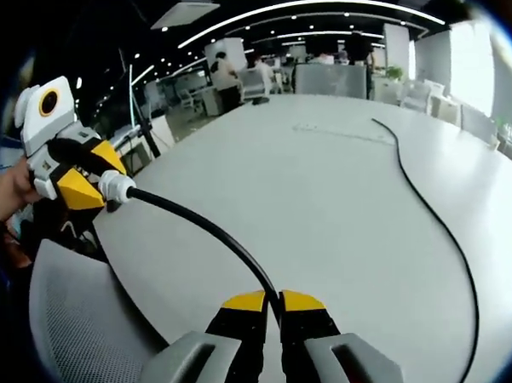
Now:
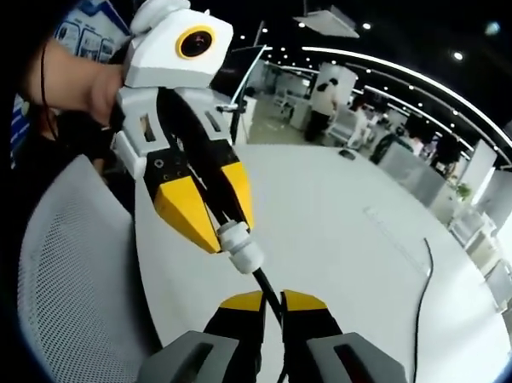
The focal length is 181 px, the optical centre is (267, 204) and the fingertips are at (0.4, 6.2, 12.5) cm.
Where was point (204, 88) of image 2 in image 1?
[72, 122]
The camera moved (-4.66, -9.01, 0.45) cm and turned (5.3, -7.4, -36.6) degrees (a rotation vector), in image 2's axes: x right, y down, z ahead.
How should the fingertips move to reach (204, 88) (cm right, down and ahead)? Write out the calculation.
Same point in image 1: (72, 122)
Lens distortion: too large to triangulate
Estimated depth ≈ 13.6 cm
Right of the camera ≈ -5.8 cm
Down from the camera ≈ -10.8 cm
Offset = (right, down, depth) - fingertips = (-5.8, -10.8, 13.6) - (0.4, 6.2, 12.5) = (-6.2, -17.0, 1.1) cm
Between the fingers? no
